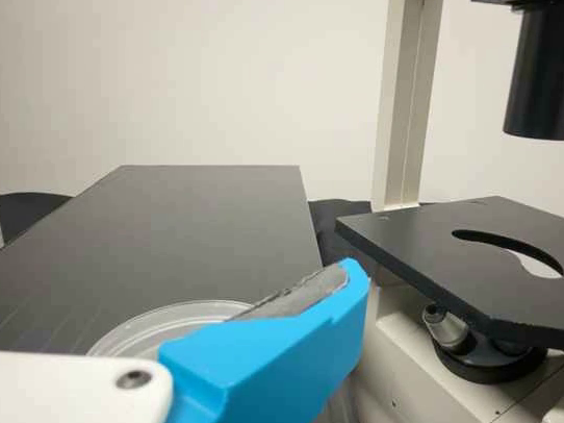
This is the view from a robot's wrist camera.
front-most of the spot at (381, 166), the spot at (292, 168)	The spot at (381, 166)
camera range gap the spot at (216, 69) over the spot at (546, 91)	727 mm
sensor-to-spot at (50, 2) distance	968 mm
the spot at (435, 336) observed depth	303 mm
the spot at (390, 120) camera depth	398 mm
